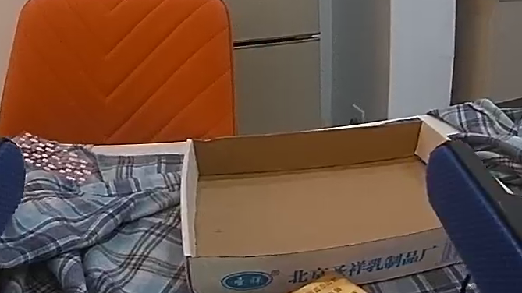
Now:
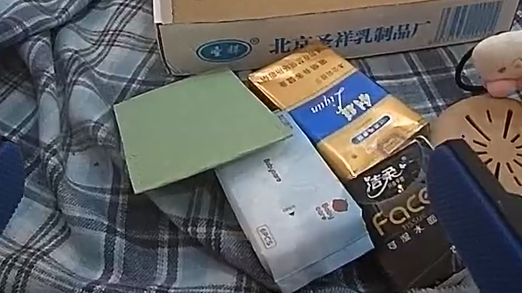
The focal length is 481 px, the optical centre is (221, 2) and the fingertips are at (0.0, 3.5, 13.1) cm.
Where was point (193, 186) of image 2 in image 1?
out of view
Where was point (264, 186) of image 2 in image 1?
out of view
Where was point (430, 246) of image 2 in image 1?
out of view
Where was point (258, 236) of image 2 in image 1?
out of view
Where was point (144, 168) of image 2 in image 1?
out of view
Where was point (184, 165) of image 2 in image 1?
out of view
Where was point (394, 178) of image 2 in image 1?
out of view
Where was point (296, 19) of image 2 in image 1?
[314, 254]
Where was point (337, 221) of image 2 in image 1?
out of view
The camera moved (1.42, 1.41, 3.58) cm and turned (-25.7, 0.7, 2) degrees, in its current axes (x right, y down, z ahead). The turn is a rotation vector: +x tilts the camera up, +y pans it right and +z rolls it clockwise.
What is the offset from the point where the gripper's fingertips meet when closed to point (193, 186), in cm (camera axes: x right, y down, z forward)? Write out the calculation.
Same point in image 1: out of view, so can't triangulate
Depth by eye ~ 20.2 cm
Right of the camera ~ -1.3 cm
Down from the camera ~ 8.2 cm
From the fingertips = (right, down, depth) - fingertips = (-1.3, 8.2, 20.2) - (0.0, 3.5, 13.1) = (-1.3, 4.7, 7.1) cm
Between the fingers? no
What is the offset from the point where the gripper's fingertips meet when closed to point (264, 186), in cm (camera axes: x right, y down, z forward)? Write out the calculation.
Same point in image 1: out of view, so can't triangulate
Depth by eye ~ 18.1 cm
Right of the camera ~ 1.7 cm
Down from the camera ~ 7.4 cm
From the fingertips = (right, down, depth) - fingertips = (1.7, 7.4, 18.1) - (0.0, 3.5, 13.1) = (1.7, 3.9, 5.0) cm
Between the fingers? no
